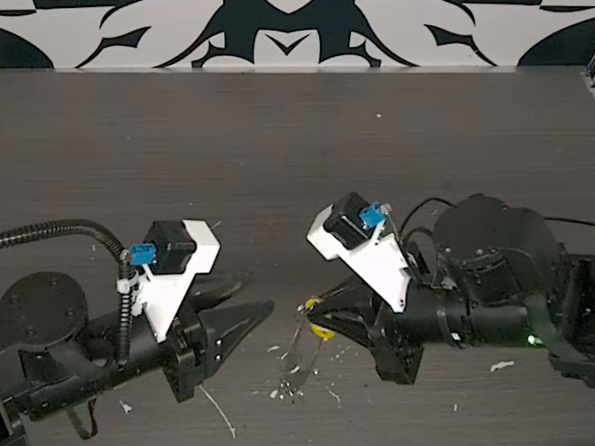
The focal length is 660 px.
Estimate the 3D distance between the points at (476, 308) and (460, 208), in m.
0.081
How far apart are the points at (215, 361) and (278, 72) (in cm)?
77.0
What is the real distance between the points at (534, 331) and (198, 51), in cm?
89.0
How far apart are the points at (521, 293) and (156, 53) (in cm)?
92.5
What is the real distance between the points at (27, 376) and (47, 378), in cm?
1.3
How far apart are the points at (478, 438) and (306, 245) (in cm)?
48.4
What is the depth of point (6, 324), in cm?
42.9
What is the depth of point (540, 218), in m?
0.424
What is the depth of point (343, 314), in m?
0.583
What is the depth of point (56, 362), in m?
0.441
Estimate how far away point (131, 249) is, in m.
0.470
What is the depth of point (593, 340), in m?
0.425
